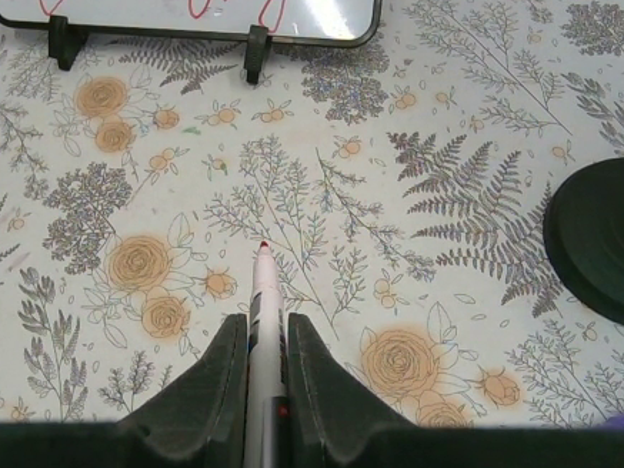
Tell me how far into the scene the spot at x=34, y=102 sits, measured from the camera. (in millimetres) ~413 millimetres
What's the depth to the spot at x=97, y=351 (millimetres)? ~321 millimetres
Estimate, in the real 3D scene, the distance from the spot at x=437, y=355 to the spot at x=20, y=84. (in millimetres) ~363 millimetres
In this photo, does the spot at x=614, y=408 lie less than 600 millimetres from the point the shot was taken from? yes
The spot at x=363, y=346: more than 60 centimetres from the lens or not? no
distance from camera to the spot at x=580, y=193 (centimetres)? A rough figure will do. ~36 centimetres
